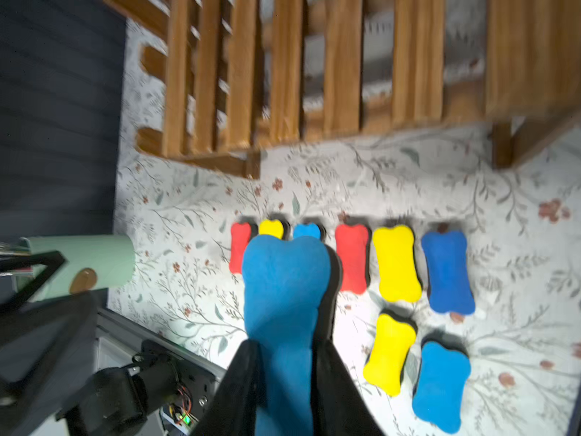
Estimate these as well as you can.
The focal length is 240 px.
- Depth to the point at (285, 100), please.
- 167 mm
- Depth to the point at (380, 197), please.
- 279 mm
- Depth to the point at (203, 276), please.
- 422 mm
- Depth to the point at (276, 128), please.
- 170 mm
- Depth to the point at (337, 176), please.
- 306 mm
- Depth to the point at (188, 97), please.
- 227 mm
